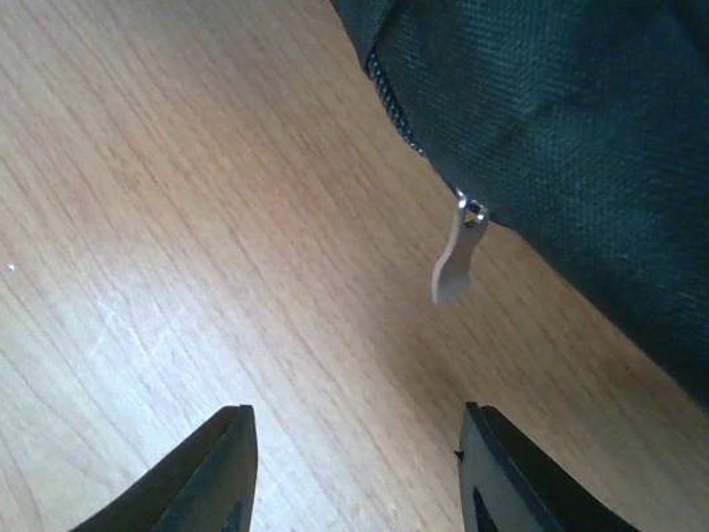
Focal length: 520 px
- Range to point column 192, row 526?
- 6 cm from the camera.
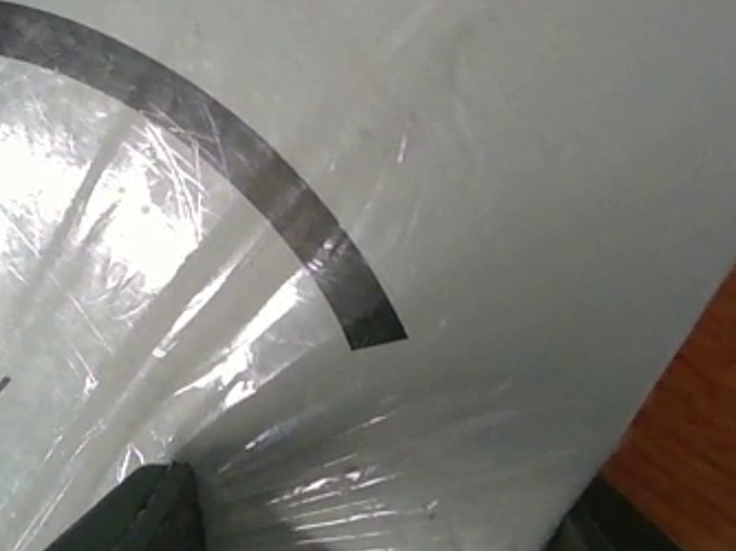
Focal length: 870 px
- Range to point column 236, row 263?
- 9 cm from the camera.
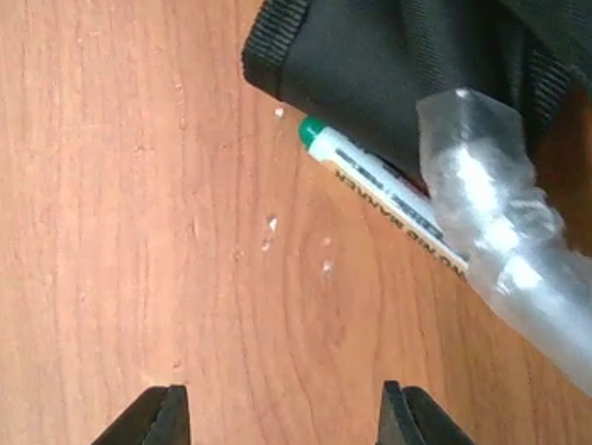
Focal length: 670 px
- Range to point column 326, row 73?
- 16 cm from the camera.
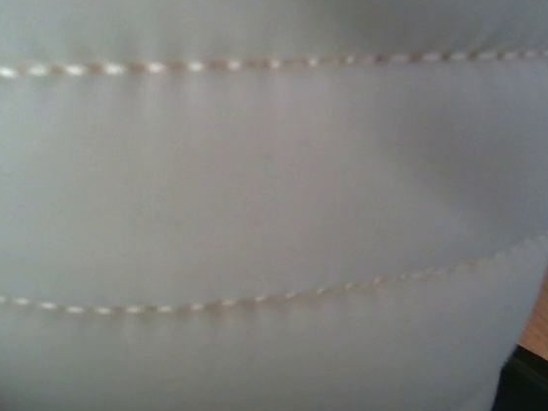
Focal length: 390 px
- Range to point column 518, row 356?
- 7 cm from the camera.
